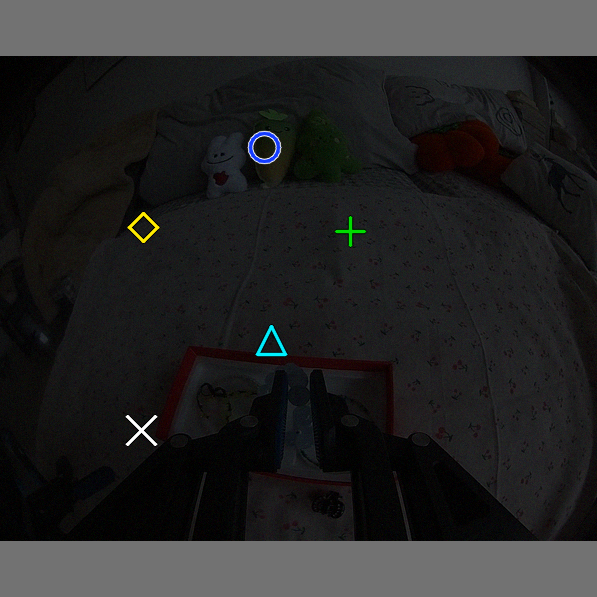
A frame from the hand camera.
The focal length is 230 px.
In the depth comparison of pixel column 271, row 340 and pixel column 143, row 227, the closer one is pixel column 271, row 340.
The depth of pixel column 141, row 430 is 18.9 cm.
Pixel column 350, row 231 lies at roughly 31.7 cm from the camera.
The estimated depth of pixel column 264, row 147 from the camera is 42.9 cm.
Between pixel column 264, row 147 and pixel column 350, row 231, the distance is 33.5 cm.
